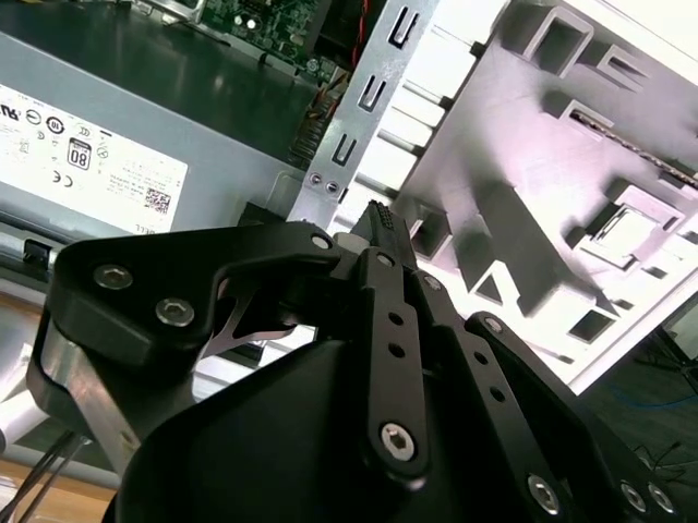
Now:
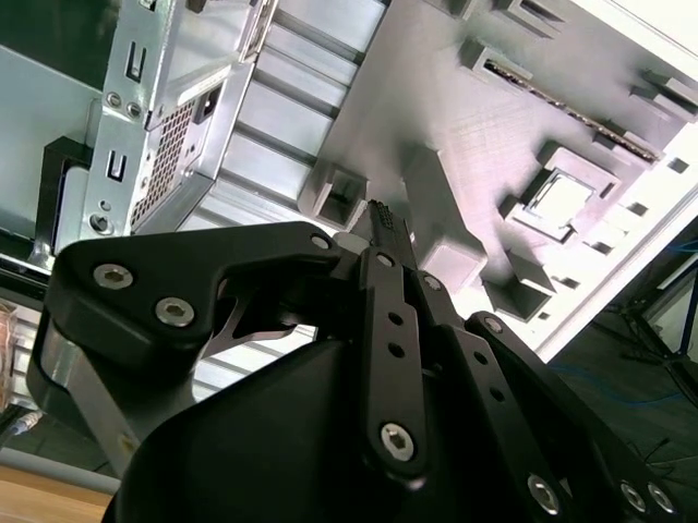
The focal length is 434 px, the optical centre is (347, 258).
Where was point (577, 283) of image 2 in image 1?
[631, 305]
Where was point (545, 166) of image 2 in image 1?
[615, 201]
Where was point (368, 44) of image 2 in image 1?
[457, 92]
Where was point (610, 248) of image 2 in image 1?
[665, 274]
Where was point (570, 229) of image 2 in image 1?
[633, 258]
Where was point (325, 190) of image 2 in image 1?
[415, 225]
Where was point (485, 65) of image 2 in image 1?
[571, 115]
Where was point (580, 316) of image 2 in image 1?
[632, 335]
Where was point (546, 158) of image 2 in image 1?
[616, 195]
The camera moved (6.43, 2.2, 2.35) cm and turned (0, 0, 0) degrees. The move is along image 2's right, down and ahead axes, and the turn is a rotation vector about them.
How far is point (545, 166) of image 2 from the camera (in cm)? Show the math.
Same point in image 1: (615, 201)
Lens distortion: small
With the camera's turn undone = (615, 201) rotated by (0, 0, 0) degrees = (615, 201)
Shift in x = 615 - 545 = 70 px
Pixels from centre = 615 - 347 = 268 px
Depth = (focal length * move right - pixels from centre * move ahead) / shift = (434 * 6.43 - 268 * 2.35) / 70 = (2790.62 - 629.8) / 70 = 2160.82 / 70 = 30.9 cm
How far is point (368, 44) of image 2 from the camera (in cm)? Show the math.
Same point in image 1: (457, 92)
Lens distortion: small
With the camera's turn undone = (457, 92) rotated by (0, 0, 0) degrees = (457, 92)
Shift in x = 457 - 368 = 89 px
Pixels from centre = 457 - 347 = 110 px
Depth = (focal length * move right - pixels from centre * move ahead) / shift = (434 * 6.43 - 110 * 2.35) / 89 = (2790.62 - 258.5) / 89 = 2532.12 / 89 = 28.5 cm
